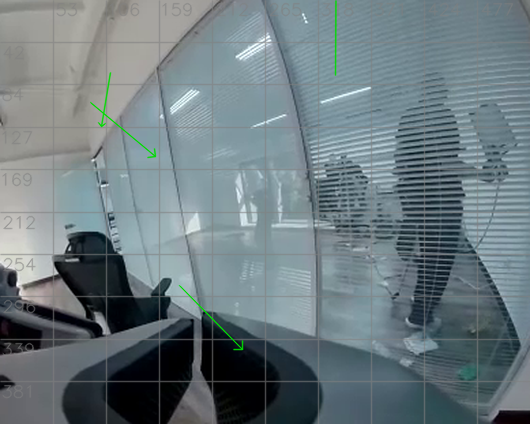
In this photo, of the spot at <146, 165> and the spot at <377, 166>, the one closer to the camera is the spot at <377, 166>.
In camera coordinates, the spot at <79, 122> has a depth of 3.1m.
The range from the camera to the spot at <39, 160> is 2.4m.
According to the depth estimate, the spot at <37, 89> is 1.7m from the camera.
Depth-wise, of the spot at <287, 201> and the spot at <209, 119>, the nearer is the spot at <287, 201>.
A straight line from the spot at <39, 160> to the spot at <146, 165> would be 3.1m long.
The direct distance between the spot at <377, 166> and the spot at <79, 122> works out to 5.3m.
